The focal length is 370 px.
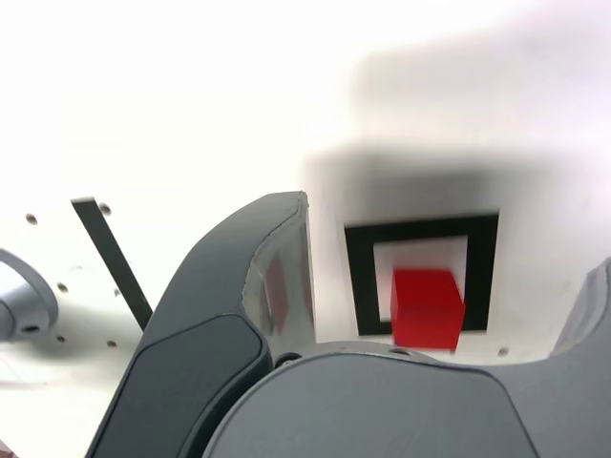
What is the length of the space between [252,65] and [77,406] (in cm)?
41.9

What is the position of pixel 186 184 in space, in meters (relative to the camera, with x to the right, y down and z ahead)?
(-0.077, -0.030, 0.248)

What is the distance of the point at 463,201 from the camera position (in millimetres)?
230

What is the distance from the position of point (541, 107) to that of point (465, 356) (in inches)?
7.77

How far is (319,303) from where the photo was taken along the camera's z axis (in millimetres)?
287

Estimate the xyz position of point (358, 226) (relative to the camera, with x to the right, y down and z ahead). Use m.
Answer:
(0.037, -0.002, 0.249)

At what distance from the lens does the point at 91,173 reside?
0.25 meters

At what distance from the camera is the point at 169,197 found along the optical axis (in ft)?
0.83

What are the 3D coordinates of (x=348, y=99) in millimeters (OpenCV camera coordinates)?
(26, -72, 207)

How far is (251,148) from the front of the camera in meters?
0.23

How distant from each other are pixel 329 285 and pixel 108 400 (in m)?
0.29

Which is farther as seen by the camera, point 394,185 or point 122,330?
point 122,330

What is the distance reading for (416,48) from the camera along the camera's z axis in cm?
19.0

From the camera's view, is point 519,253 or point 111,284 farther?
point 111,284

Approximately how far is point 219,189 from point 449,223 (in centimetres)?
15.1

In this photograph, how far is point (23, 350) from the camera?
1.205 feet

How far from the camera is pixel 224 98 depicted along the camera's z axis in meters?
0.21

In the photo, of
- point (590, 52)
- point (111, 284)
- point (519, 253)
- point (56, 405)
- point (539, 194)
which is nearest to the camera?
point (590, 52)

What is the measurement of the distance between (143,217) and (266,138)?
0.11m

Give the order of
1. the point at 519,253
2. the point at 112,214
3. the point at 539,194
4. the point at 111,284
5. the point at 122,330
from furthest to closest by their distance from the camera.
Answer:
the point at 122,330
the point at 111,284
the point at 112,214
the point at 519,253
the point at 539,194

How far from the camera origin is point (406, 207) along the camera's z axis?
0.24m

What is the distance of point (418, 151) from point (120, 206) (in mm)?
204

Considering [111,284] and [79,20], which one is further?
[111,284]
